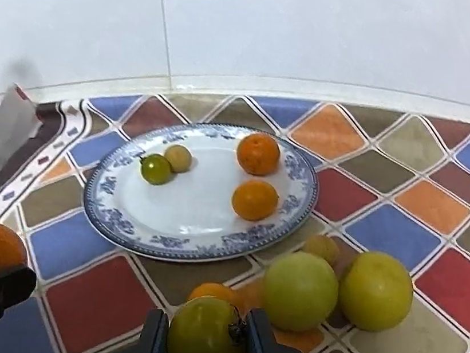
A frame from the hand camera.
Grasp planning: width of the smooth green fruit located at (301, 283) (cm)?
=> Approx. 4.5 centimetres
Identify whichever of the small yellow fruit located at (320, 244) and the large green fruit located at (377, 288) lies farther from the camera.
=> The small yellow fruit
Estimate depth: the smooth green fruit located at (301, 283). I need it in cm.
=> Approx. 19.5 centimetres
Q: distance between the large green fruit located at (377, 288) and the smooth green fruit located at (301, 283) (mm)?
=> Approx. 46 millimetres
